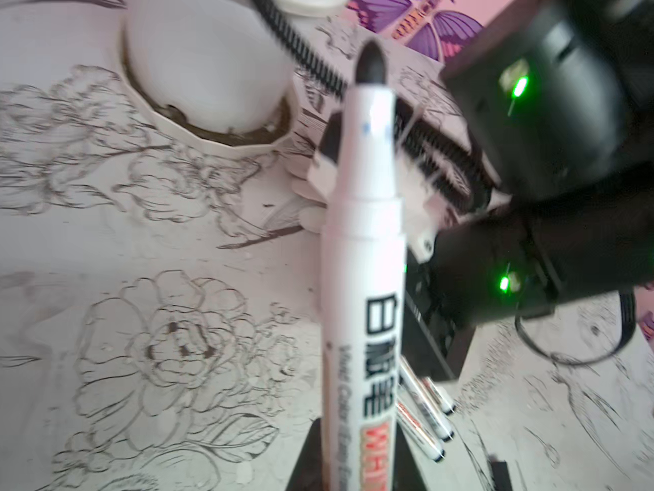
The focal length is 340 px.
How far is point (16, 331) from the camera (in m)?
0.19
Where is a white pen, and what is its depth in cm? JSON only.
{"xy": [361, 291], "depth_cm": 5.2}
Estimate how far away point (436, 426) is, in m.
0.30
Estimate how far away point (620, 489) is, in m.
0.40
